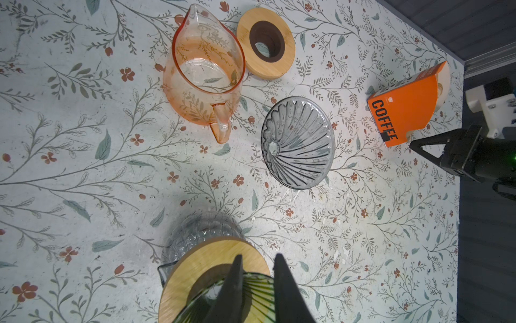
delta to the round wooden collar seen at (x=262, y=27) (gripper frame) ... 10 mm right; 135 mm up; 277 mm forward
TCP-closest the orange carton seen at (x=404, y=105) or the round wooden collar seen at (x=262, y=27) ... the round wooden collar
